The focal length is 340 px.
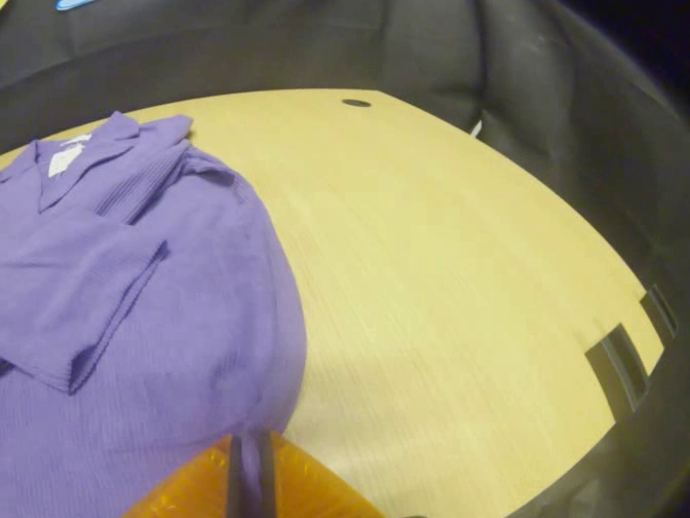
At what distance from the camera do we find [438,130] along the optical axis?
521 mm

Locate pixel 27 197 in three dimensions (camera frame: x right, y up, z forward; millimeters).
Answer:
(-342, 101, 238)

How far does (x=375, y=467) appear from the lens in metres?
0.127

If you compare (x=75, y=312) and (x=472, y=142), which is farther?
(x=472, y=142)

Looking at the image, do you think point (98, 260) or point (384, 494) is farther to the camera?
point (98, 260)

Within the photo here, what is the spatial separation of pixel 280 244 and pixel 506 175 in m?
0.368

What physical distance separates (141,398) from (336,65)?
768 millimetres

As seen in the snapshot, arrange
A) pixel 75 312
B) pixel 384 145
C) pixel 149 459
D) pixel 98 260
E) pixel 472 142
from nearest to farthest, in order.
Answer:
1. pixel 149 459
2. pixel 75 312
3. pixel 98 260
4. pixel 384 145
5. pixel 472 142

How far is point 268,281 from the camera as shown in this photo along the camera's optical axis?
0.196 metres

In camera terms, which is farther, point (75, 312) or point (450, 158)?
point (450, 158)

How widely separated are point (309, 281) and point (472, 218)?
189 millimetres

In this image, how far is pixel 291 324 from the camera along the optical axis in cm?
17.7

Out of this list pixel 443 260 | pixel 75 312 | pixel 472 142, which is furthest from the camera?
pixel 472 142

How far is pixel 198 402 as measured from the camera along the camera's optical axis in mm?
133

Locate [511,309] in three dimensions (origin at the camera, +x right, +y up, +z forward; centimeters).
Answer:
(12.7, -3.6, 22.3)

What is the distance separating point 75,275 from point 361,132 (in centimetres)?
40.4

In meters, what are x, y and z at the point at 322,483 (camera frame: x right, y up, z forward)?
(-0.002, -0.086, 0.090)

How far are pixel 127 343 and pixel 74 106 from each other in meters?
0.639

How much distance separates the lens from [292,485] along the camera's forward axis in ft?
0.285

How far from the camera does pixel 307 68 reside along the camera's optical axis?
0.609 meters

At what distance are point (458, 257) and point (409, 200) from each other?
0.273ft

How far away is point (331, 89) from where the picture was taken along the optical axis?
653mm

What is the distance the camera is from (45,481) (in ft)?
0.234
